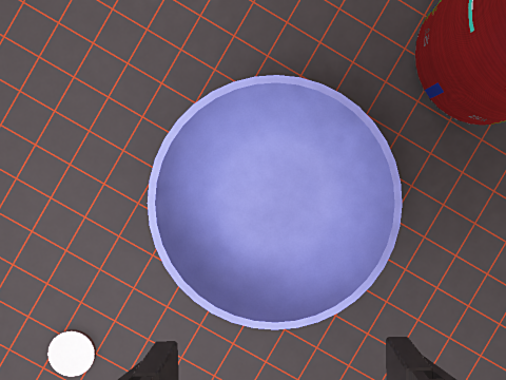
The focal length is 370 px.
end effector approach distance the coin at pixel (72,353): 3 inches.
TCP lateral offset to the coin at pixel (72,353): Left by 4 inches.
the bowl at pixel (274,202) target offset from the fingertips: Left by 0 inches, up by 2 inches, forward by 3 inches.
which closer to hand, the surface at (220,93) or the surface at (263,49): The surface at (220,93).
